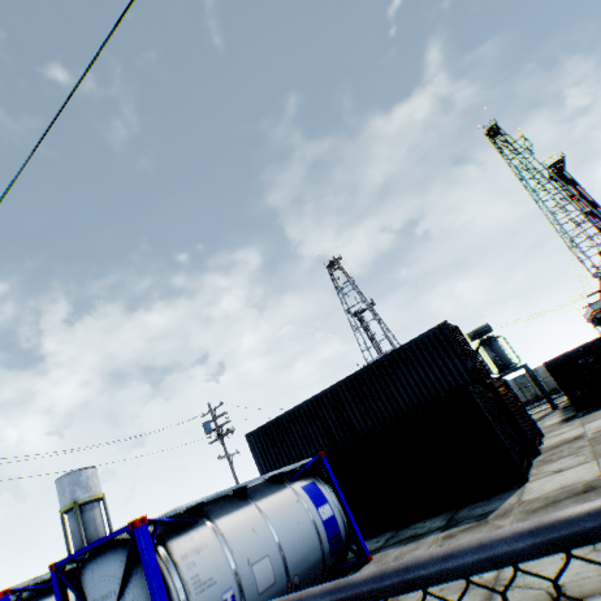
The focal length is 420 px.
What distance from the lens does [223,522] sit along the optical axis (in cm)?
823

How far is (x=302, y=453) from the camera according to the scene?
21.1 meters

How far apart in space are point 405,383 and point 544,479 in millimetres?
7391

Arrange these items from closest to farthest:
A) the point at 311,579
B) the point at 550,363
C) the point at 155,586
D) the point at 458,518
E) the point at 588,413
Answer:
the point at 155,586, the point at 311,579, the point at 458,518, the point at 588,413, the point at 550,363

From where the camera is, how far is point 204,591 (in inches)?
269

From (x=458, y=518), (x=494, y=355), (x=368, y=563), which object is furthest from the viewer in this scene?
(x=494, y=355)

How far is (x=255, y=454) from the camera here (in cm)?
2231

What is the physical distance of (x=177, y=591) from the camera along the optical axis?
254 inches

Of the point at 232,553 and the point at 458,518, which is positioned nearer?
the point at 232,553

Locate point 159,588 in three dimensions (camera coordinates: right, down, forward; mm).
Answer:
(-2258, 4588, 6193)

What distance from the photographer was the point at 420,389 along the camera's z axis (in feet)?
61.6

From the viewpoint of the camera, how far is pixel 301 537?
9565 millimetres

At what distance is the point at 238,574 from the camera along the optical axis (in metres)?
7.59

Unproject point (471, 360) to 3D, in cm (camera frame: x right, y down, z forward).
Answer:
(685, 259, 1791)

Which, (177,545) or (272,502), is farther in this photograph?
(272,502)

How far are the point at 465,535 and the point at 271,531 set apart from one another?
4.55 metres

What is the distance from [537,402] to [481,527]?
45.5 m

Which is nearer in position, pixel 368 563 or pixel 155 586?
pixel 155 586

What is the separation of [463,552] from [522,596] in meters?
6.61

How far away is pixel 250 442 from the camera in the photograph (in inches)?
888

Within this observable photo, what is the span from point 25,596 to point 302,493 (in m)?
7.10

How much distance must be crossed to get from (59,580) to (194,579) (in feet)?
9.81

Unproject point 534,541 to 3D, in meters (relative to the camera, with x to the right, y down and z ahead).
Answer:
(0.47, 0.50, 0.90)
